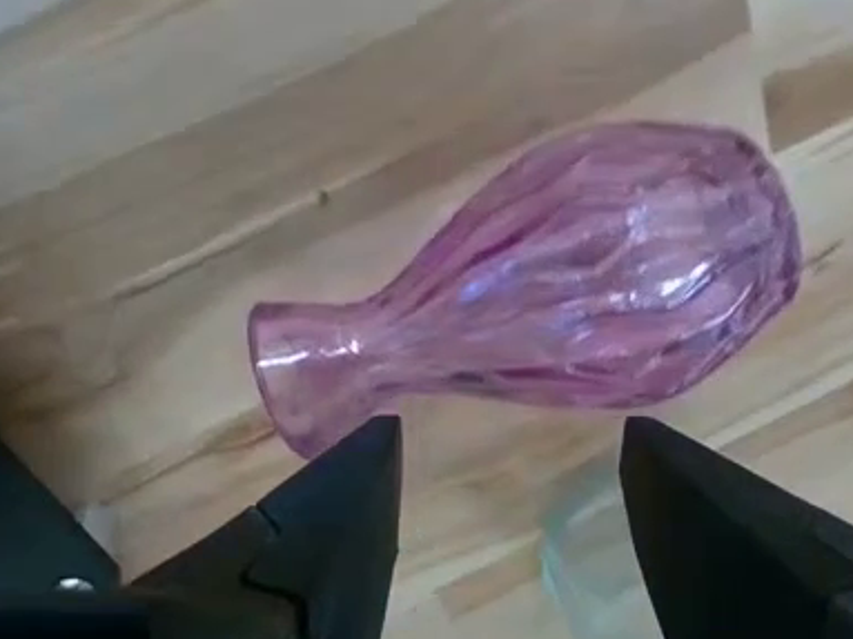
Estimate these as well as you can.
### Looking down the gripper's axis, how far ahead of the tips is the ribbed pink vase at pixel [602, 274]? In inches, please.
1.3

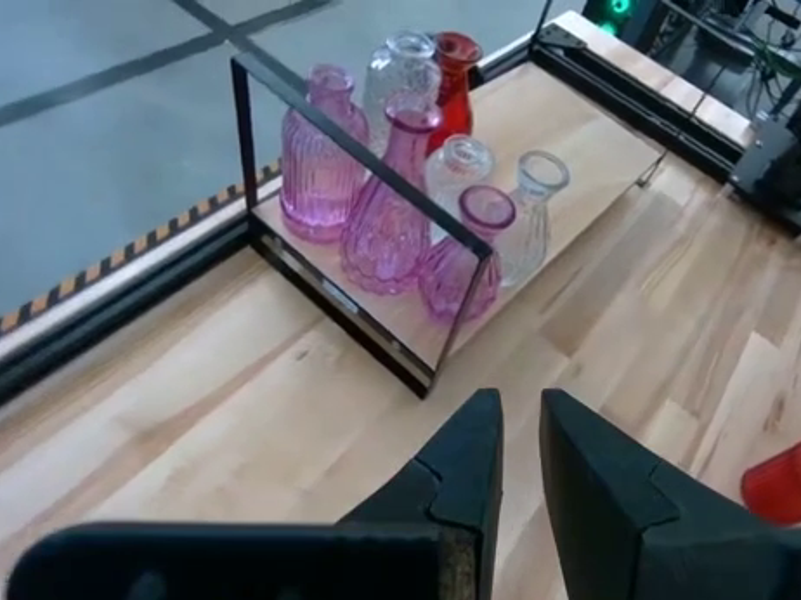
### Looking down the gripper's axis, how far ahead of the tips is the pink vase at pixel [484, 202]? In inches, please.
10.3

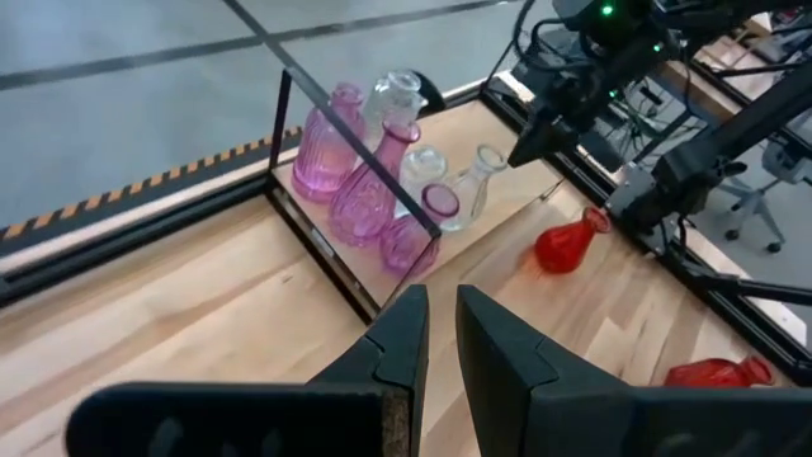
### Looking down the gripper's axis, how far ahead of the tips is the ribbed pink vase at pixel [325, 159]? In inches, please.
12.5

